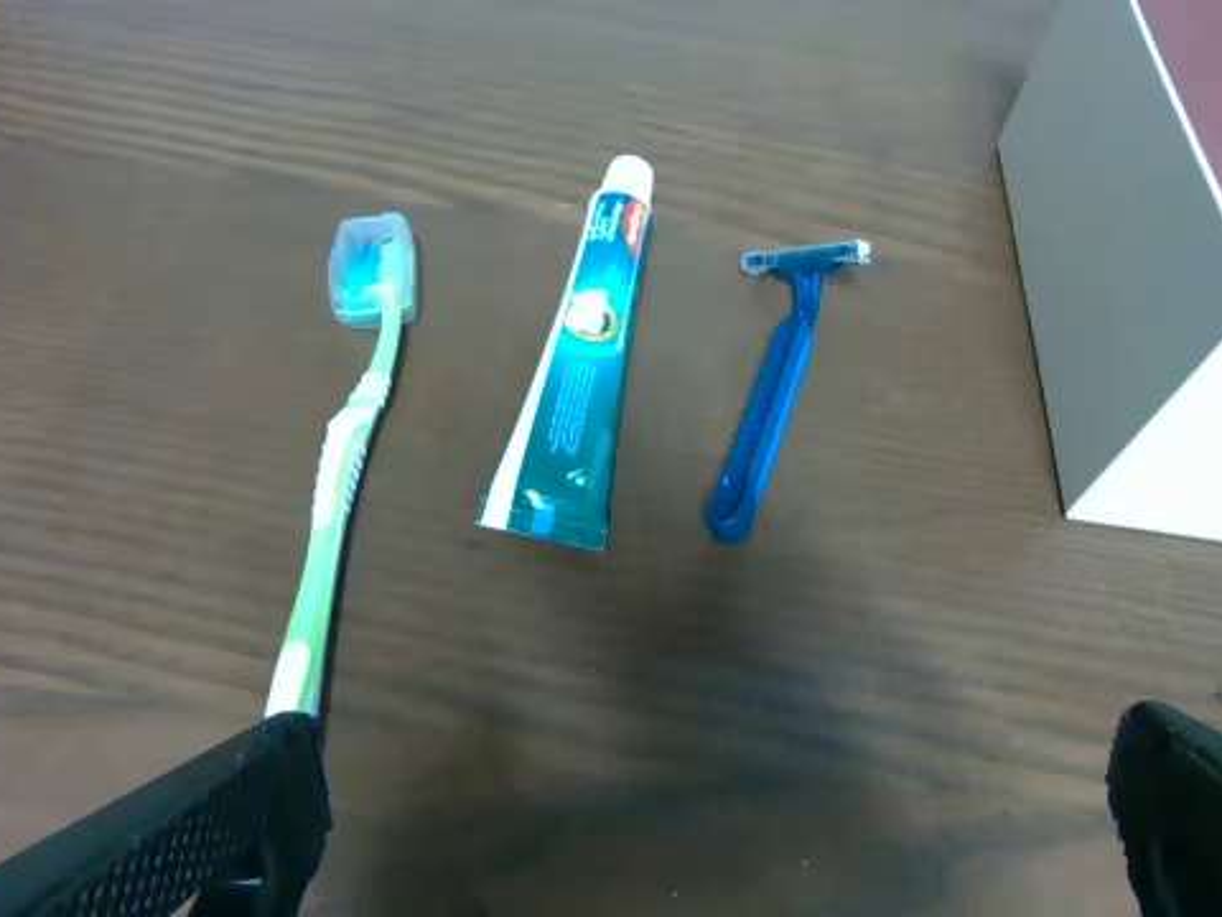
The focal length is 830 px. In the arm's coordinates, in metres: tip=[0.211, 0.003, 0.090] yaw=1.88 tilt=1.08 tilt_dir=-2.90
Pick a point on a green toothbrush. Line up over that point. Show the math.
Green toothbrush: at (372, 253)
Where the gripper would land: (633, 890)
Gap right in the picture ~ -0.093 m
Gap up in the picture ~ 0.173 m
Picture right, in the arm's axes = (cos(yaw), sin(yaw)) = (cos(1.88), sin(1.88)) = (-0.304, 0.953)
Picture up, in the arm's axes = (-sin(yaw), cos(yaw)) = (-0.953, -0.304)
Move = gap right * picture right + gap up * picture up = -0.093 * (-0.304, 0.953) + 0.173 * (-0.953, -0.304) = (-0.137, -0.141) m
Target = tip + move = (0.211, 0.003) + (-0.137, -0.141) = (0.074, -0.138) m
Length of the move = sqrt((-0.137)**2 + (-0.141)**2) = 0.197 m
Already lined up (within 0.02 m)? 0.197 >= 0.02, so no
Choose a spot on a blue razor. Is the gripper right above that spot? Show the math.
Blue razor: at (803, 266)
Where the gripper would land: (633, 890)
Gap right in the picture ~ 0.046 m
Gap up in the picture ~ 0.194 m
Picture right, in the arm's axes = (cos(yaw), sin(yaw)) = (cos(1.88), sin(1.88)) = (-0.304, 0.953)
Picture up, in the arm's axes = (-sin(yaw), cos(yaw)) = (-0.953, -0.304)
Move = gap right * picture right + gap up * picture up = 0.046 * (-0.304, 0.953) + 0.194 * (-0.953, -0.304) = (-0.199, -0.015) m
Target = tip + move = (0.211, 0.003) + (-0.199, -0.015) = (0.012, -0.012) m
Length of the move = sqrt((-0.199)**2 + (-0.015)**2) = 0.200 m
Lined up (within 0.02 m)? 0.200 >= 0.02, so no
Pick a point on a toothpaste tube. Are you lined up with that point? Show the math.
Toothpaste tube: at (548, 497)
Where the gripper would land: (633, 890)
Gap right in the picture ~ -0.028 m
Gap up in the picture ~ 0.092 m
Picture right, in the arm's axes = (cos(yaw), sin(yaw)) = (cos(1.88), sin(1.88)) = (-0.304, 0.953)
Picture up, in the arm's axes = (-sin(yaw), cos(yaw)) = (-0.953, -0.304)
Move = gap right * picture right + gap up * picture up = -0.028 * (-0.304, 0.953) + 0.092 * (-0.953, -0.304) = (-0.079, -0.055) m
Target = tip + move = (0.211, 0.003) + (-0.079, -0.055) = (0.132, -0.052) m
Length of the move = sqrt((-0.079)**2 + (-0.055)**2) = 0.096 m
Lined up (within 0.02 m)? 0.096 >= 0.02, so no
